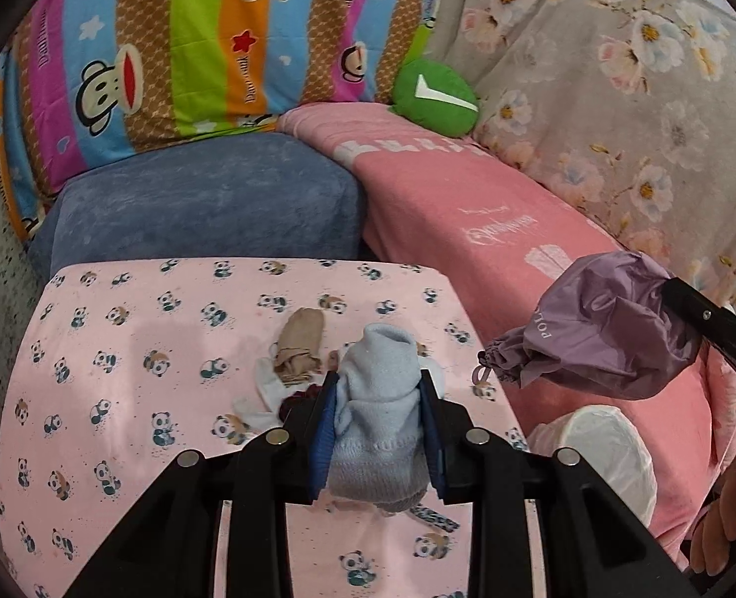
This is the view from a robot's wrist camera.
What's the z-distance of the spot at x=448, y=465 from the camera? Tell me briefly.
6.8 centimeters.

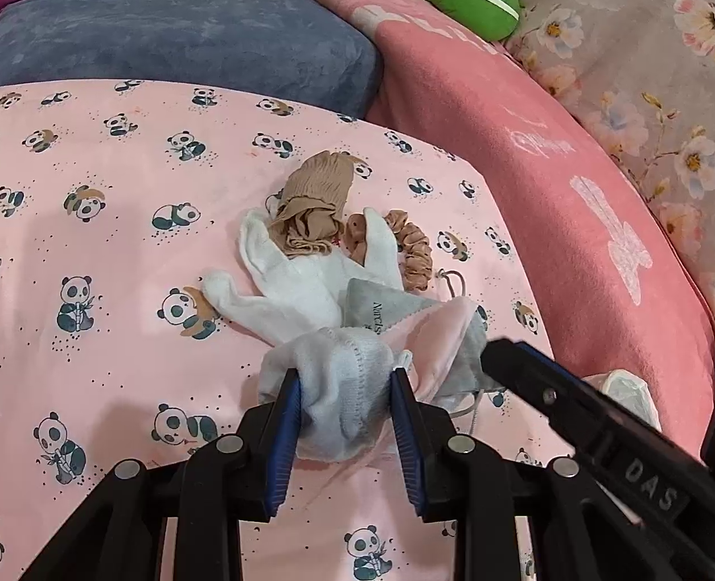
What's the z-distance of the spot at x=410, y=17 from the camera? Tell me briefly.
56.9 centimeters.

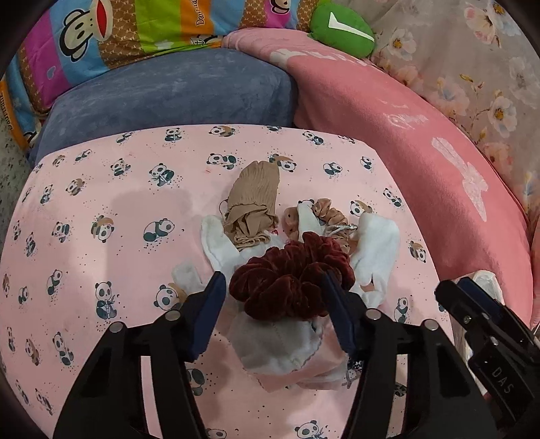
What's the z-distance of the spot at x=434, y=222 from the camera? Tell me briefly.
33.3 centimeters.

